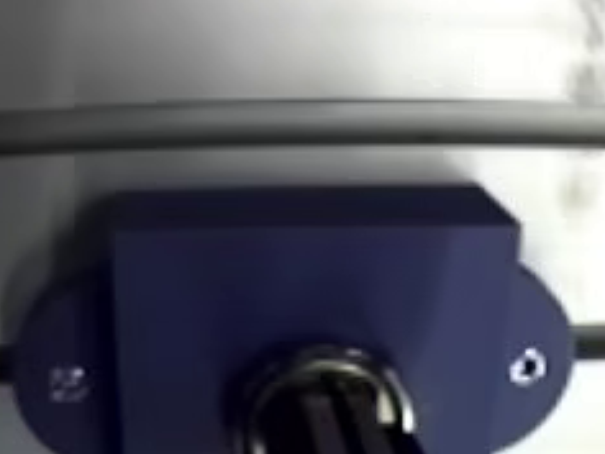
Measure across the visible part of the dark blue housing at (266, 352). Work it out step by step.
Real span: about 11.6 cm
Opposite edges: (10, 376), (567, 325)
Span in pixels = sqrt((567 - 10)^2 + (376 - 325)^2) = 559 px
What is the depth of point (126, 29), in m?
0.18
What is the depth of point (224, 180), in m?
0.19
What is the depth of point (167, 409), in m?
0.19
